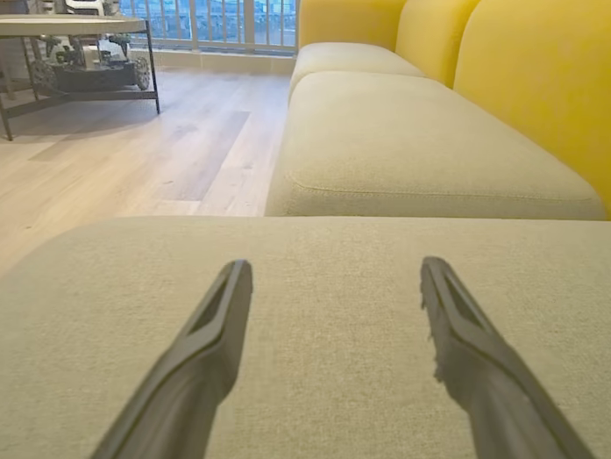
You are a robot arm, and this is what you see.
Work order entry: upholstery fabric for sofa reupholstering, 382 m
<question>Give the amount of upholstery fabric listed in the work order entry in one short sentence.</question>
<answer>The work order lists 382 m of upholstery fabric.</answer>
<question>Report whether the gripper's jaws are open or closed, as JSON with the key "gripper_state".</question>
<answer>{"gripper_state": "open"}</answer>
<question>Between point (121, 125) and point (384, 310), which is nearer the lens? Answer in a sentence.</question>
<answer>Of point (121, 125) and point (384, 310), the one nearer the lens is point (384, 310).</answer>
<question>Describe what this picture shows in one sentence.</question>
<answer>A two-fingered gripper is held over a pale fabric seat, with more cushions, a yellow backrest, a wooden floor, a table and a railed window beyond.</answer>
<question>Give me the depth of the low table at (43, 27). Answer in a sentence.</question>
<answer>The low table at (43, 27) has a depth from the camera of 1.7 m.</answer>
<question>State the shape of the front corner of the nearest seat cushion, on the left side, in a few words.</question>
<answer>Smoothly rounded</answer>
